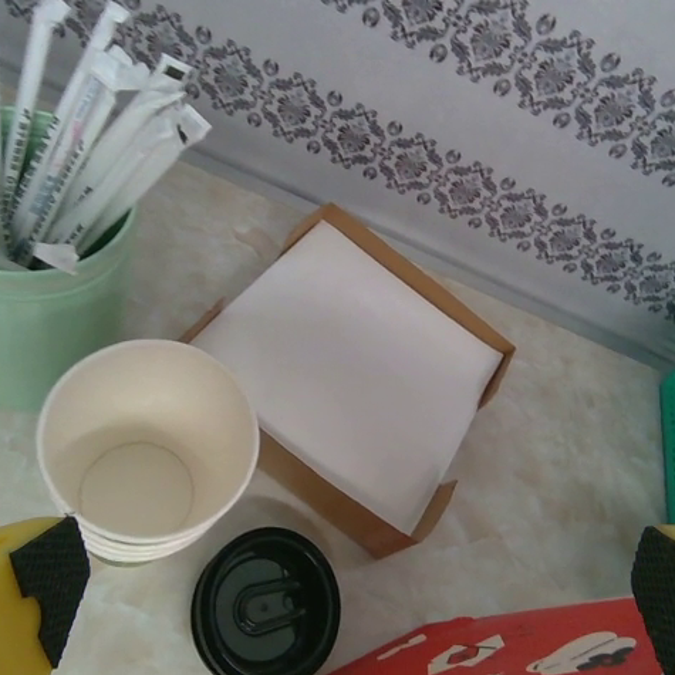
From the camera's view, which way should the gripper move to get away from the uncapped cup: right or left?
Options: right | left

right

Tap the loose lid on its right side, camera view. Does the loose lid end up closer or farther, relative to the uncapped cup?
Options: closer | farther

closer

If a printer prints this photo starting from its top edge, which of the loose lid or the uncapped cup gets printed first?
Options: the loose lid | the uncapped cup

the uncapped cup

